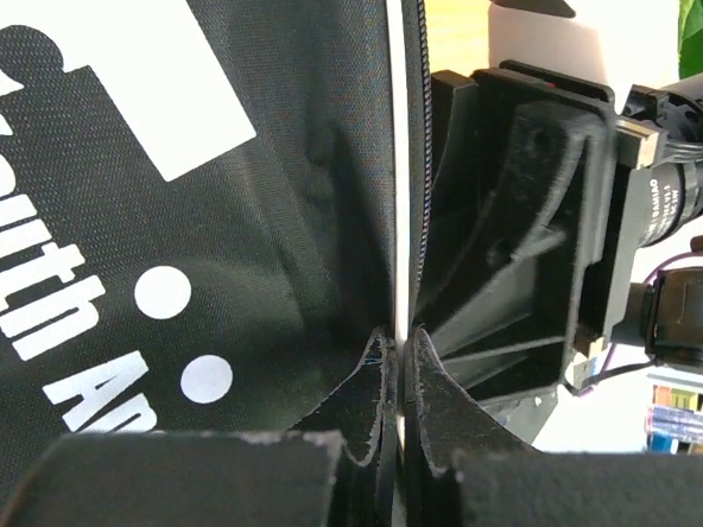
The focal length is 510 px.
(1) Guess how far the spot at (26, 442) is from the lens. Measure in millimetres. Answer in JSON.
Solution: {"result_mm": 118}
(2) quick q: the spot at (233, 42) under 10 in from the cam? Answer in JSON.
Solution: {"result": true}
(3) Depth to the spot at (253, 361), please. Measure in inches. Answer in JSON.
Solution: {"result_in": 5.7}
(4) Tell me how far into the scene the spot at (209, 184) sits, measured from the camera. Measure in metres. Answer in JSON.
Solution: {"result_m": 0.131}
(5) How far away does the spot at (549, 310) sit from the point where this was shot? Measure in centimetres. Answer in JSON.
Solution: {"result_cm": 16.6}
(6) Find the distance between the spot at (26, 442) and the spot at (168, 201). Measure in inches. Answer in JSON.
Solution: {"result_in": 2.4}
